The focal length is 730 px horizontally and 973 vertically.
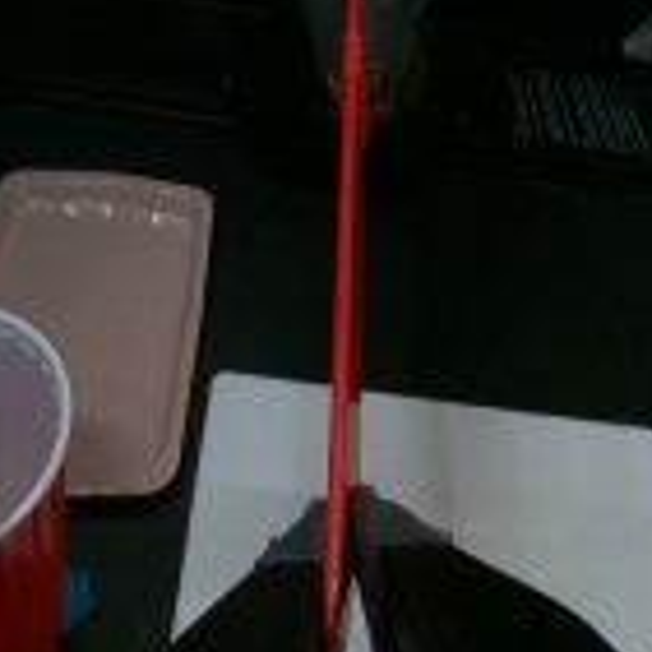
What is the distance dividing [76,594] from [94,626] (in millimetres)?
16

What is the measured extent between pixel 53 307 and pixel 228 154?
20.1 centimetres

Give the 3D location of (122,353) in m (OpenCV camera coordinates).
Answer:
(-0.136, 0.014, 0.486)

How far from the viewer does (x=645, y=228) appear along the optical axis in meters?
0.641

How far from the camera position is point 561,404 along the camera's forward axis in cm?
50.0

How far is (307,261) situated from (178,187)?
4.54 inches

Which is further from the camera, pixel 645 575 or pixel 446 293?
pixel 446 293

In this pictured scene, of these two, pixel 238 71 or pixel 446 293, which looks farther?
pixel 238 71

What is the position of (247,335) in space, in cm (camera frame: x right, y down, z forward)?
(-5.5, 0.6, 51.5)

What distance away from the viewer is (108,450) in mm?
434

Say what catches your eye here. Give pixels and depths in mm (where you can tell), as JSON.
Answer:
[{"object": "pink tray", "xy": [90, 256], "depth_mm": 542}, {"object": "knife", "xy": [344, 233]}]

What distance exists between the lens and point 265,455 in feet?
1.448

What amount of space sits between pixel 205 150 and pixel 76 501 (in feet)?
1.008

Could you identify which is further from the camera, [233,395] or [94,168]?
[94,168]

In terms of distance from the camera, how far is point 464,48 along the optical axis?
796mm

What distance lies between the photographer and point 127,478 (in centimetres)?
41.3

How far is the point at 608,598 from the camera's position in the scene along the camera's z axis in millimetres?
401

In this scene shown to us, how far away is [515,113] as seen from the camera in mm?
735
